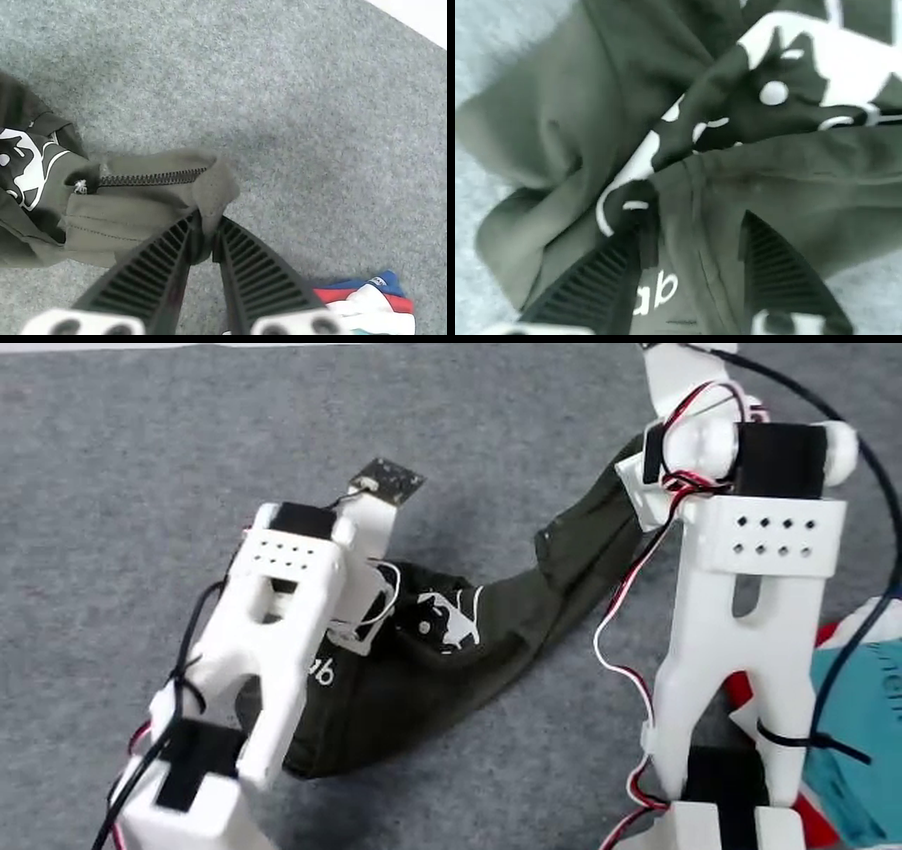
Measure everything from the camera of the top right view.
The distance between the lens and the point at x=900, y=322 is 183 mm.
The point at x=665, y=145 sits 122 mm from the camera.
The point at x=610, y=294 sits 91 mm from the camera.
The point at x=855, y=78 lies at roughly 111 mm from the camera.
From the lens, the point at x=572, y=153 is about 129 mm away.
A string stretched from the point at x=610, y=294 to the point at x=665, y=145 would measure 54 mm.
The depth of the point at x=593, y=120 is 124 mm.
